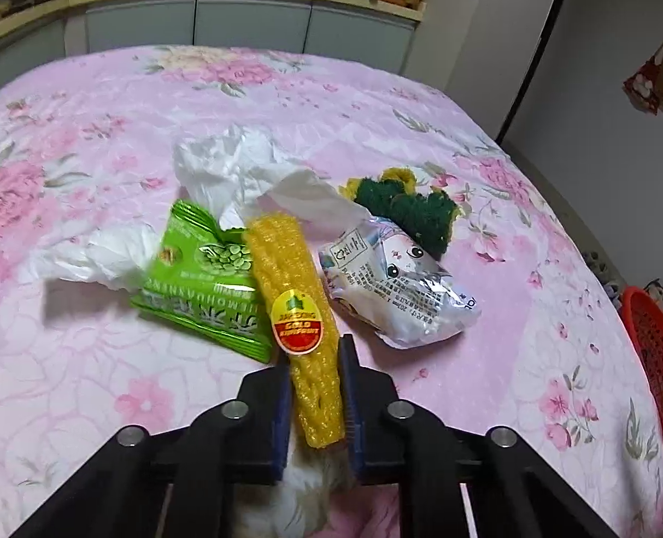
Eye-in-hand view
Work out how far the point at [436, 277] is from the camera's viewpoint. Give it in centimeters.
It's roughly 14.8 cm from the lens.
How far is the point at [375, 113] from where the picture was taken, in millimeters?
Depth: 307 mm.
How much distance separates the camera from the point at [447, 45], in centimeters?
I'd estimate 83.5 cm.
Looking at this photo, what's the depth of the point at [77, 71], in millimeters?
Roughly 261 mm from the viewpoint.
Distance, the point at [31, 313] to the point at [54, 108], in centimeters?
Approximately 23.5 cm.
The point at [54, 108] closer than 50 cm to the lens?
yes
